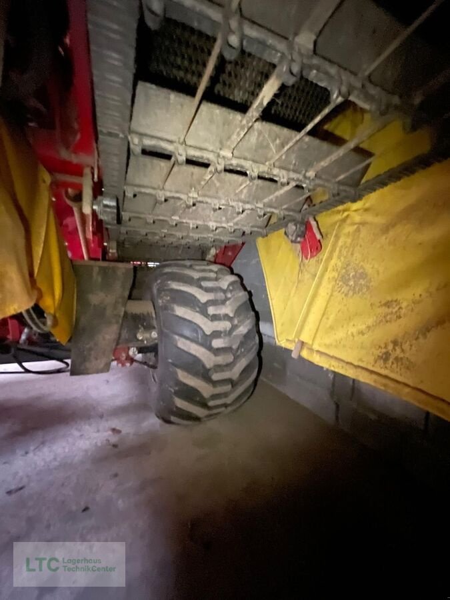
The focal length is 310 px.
I'm curious how long the rubber tire is.
A) 0.56 m B) 0.33 m C) 0.94 m D) 1.57 m
Answer: C
Not the length, the width: how wide is the rubber tire?
A) 1.11 m B) 2.13 m C) 0.58 m
Answer: C
I want to know how far the rubber tire is from the camera.
A) 3.36 m B) 0.46 m C) 0.89 m D) 1.73 m
Answer: D
